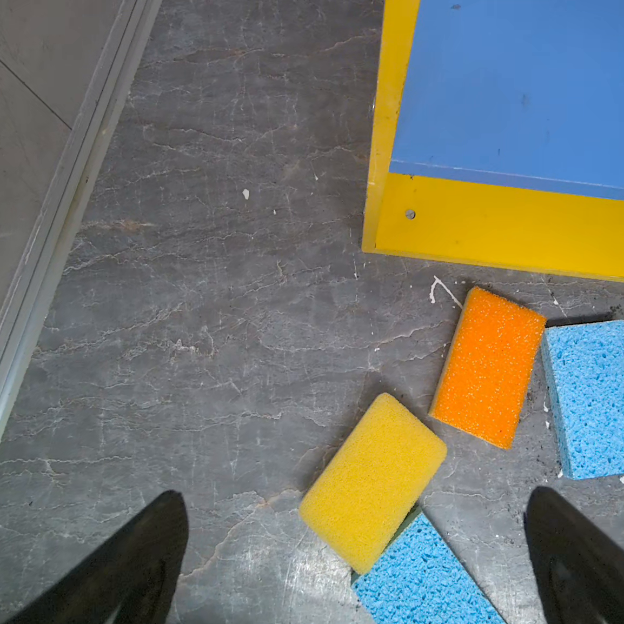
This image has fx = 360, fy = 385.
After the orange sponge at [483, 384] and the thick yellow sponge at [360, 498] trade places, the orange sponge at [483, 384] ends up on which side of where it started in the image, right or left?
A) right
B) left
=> B
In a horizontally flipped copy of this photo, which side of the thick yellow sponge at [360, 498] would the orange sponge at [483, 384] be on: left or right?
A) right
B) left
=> B
